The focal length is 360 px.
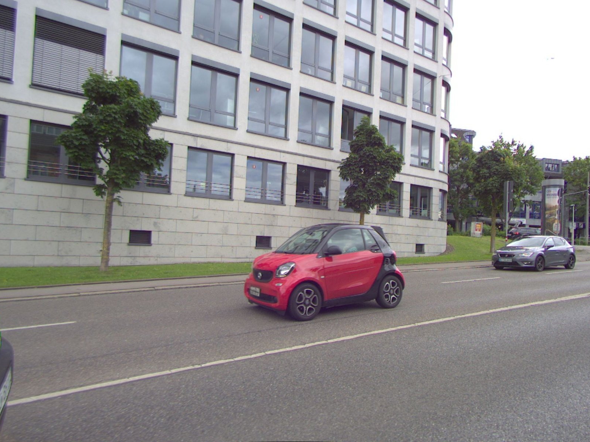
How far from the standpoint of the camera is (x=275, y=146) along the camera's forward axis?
1753 centimetres

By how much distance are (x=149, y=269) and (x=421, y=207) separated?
21.1 m

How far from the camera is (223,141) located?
1616cm

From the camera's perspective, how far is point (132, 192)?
14.2 meters

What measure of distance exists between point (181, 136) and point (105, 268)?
6.17 metres

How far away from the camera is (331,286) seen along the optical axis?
606 centimetres

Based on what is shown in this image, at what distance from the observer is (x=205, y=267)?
12638mm

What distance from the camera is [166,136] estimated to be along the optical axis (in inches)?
587

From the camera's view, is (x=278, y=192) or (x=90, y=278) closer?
(x=90, y=278)

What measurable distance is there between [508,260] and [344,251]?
1223cm

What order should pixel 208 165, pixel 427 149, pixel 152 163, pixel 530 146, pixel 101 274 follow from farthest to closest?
1. pixel 530 146
2. pixel 427 149
3. pixel 208 165
4. pixel 152 163
5. pixel 101 274

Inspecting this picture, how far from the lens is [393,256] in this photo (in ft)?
22.1

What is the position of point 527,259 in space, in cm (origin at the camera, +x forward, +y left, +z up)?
(1476, -945, -151)

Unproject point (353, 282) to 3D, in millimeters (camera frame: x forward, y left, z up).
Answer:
(6363, -1034, -1039)

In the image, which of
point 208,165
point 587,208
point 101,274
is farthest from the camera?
point 587,208

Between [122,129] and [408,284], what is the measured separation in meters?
9.23

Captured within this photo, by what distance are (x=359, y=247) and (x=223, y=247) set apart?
1063 cm

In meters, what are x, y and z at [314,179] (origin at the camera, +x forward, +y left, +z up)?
(22.95, -1.24, 2.48)

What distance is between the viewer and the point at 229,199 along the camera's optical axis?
16241 millimetres

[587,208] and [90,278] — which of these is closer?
[90,278]

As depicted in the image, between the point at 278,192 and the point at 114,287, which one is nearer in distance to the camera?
the point at 114,287

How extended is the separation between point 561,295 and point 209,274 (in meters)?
9.13

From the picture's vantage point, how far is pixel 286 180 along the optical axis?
17.8 meters
